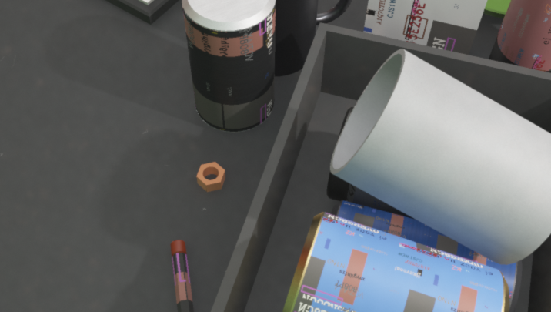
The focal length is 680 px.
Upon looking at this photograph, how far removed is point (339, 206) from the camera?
444 millimetres

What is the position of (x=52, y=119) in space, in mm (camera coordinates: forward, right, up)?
(565, -185, 30)

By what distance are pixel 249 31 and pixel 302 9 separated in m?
0.089

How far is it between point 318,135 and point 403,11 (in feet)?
0.409

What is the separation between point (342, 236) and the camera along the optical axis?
1.191ft

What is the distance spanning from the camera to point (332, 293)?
13.72 inches

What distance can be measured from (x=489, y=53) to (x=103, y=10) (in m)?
0.358

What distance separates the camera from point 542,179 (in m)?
0.358

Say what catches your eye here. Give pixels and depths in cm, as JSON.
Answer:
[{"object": "can", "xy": [231, 46], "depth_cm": 47.4}, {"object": "nut", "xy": [211, 170], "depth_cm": 53.2}, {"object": "mug", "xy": [455, 160], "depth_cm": 35.2}]

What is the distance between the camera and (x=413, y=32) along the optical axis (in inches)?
22.75

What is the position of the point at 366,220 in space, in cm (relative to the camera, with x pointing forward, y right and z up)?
(43.5, 5.8, -4.1)

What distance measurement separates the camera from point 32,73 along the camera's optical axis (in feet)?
1.948

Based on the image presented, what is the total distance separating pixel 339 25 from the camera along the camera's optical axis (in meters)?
0.632

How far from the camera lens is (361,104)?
423mm

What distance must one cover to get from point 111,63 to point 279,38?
0.511 ft
